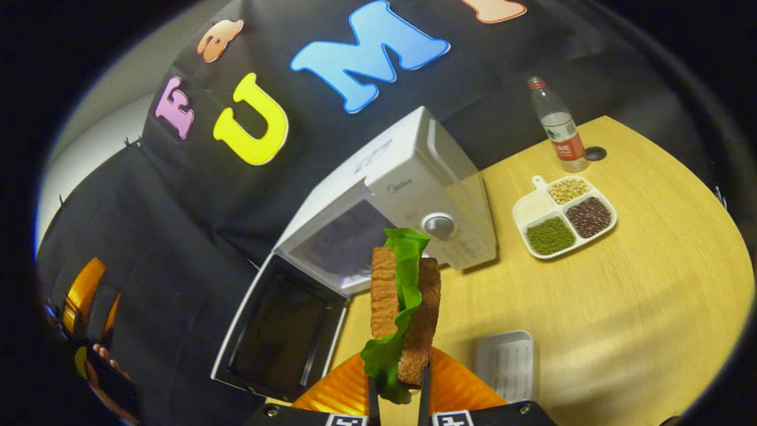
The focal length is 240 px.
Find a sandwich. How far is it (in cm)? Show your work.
Pixel: (405, 277)
Endpoints: (370, 312), (437, 320)
Size in the image = √((437 − 370)² + (320 − 312)²) = 67 px
True size ≈ 3.6 cm
Depth = focal length × true size ÷ size in the image = 240 × 3.6 ÷ 67 = 12.9 cm
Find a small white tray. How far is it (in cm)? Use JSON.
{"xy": [554, 210], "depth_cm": 34.5}
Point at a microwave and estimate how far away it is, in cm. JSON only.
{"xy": [405, 183], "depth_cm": 29.0}
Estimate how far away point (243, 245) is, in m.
0.840
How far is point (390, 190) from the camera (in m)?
0.302
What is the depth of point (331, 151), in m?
0.625
